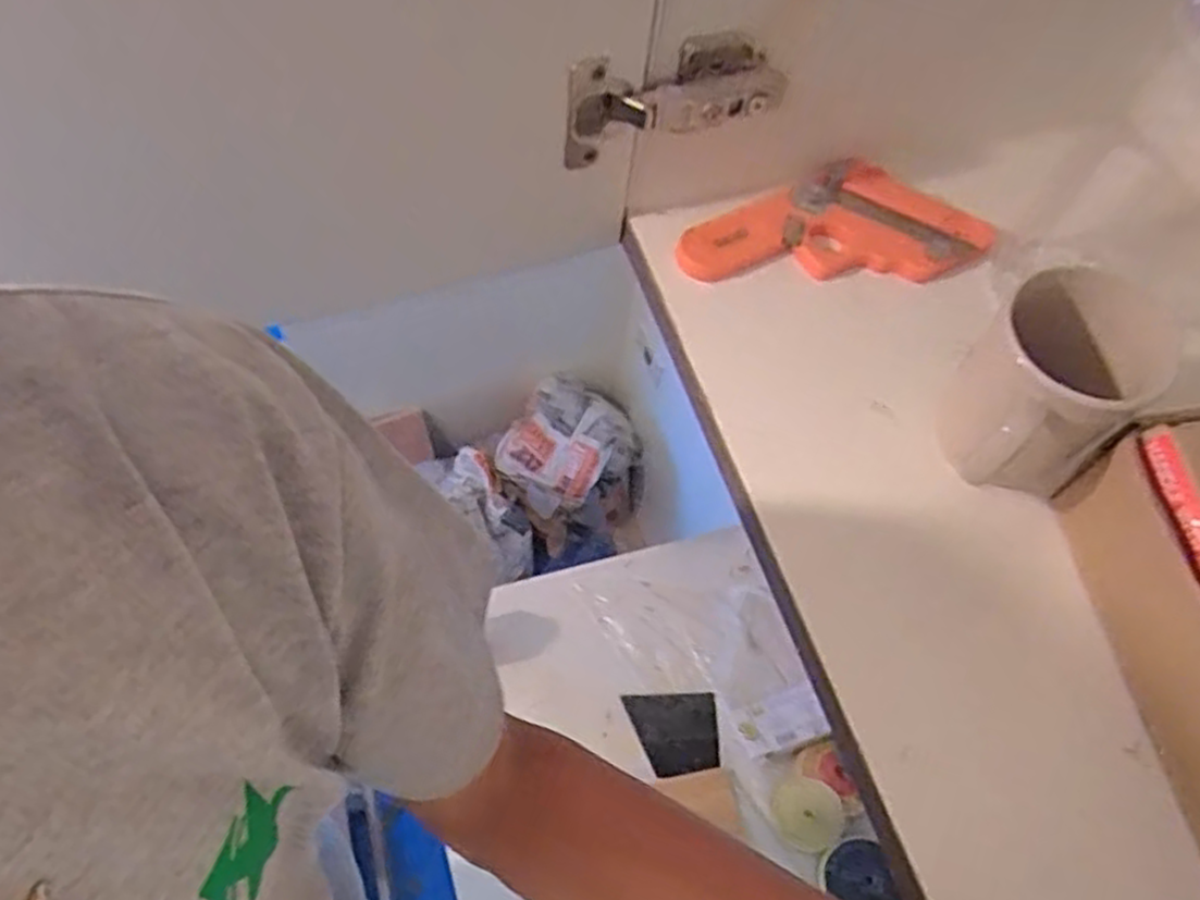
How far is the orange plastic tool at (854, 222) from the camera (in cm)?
51.2
